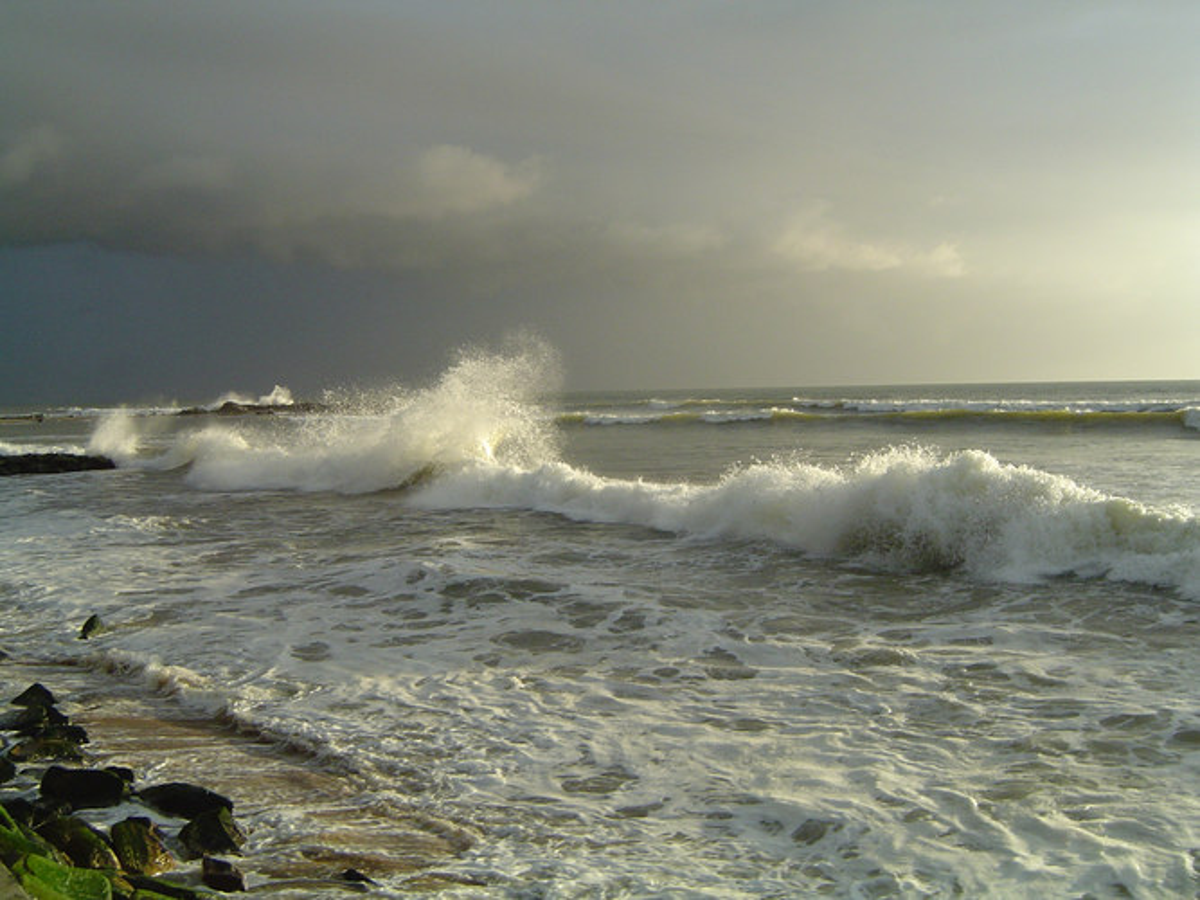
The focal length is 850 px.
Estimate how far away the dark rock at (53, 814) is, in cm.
354.9
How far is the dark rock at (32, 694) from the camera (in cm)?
509.0
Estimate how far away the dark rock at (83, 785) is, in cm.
377.0
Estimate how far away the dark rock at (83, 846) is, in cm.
315.2
